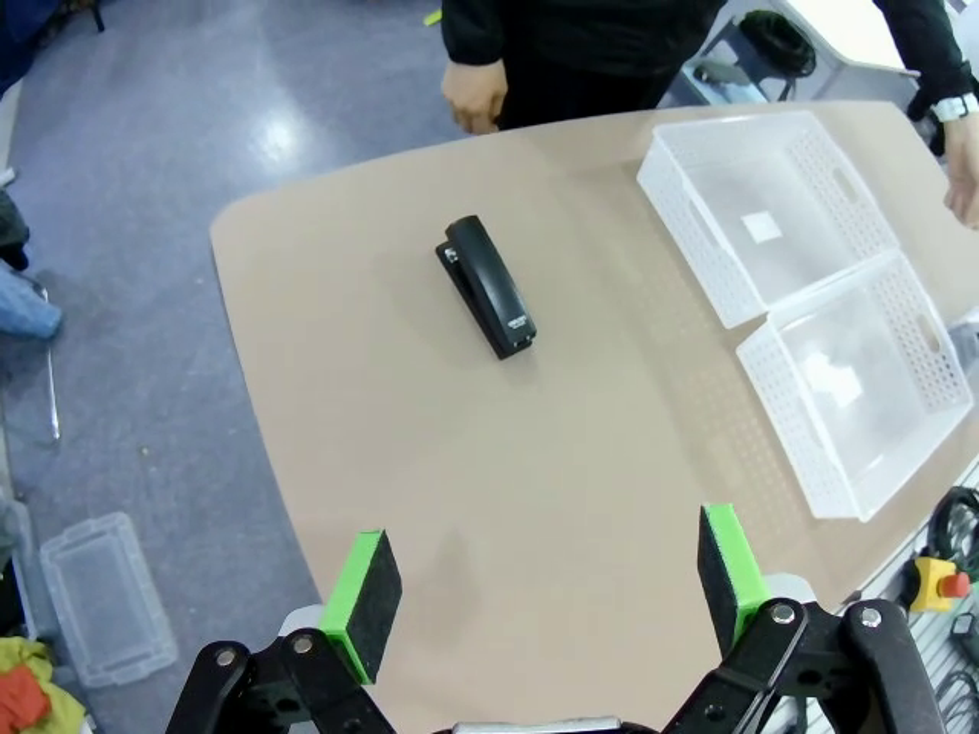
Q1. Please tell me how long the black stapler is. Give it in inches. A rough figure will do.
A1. 5 in

